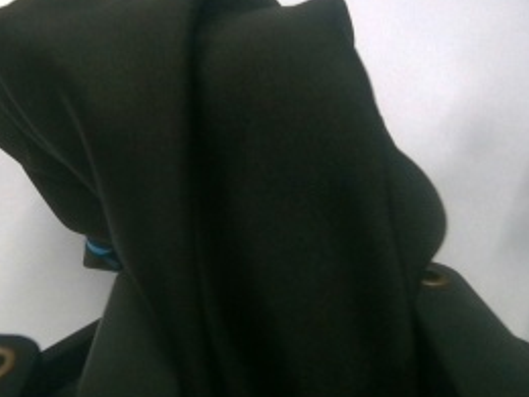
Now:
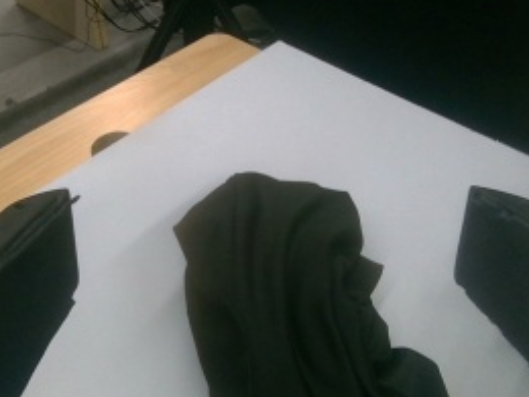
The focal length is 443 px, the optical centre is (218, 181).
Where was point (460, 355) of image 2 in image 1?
[463, 260]
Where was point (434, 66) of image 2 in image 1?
out of view
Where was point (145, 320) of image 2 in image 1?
out of view
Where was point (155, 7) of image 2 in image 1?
out of view
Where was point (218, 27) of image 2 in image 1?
out of view
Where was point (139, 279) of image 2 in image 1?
out of view
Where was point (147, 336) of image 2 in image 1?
out of view
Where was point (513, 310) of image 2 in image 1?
on the gripper
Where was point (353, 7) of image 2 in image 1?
out of view
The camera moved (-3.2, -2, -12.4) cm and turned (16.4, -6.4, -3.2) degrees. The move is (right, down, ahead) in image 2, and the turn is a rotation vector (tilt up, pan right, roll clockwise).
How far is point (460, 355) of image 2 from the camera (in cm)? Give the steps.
Match in image 1: (463, 260)
Lens distortion: small
With the camera's turn undone = (463, 260) rotated by (-16.4, 6.4, 3.2) degrees = (555, 433)
Parallax in x = 555 - 460 = 95 px
Pixels from centre = 555 - 218 = 337 px
Depth = (focal length * move right - pixels from centre * move ahead) / parallax = (443 * (-3.2) - 337 * (-12.4)) / 95 = (-1417.6 - (-4178.8)) / 95 = 2761.2 / 95 = 29.1 cm
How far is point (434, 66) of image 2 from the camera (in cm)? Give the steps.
Match in image 1: out of view, so can't triangulate
Depth ≈ 101.9 cm
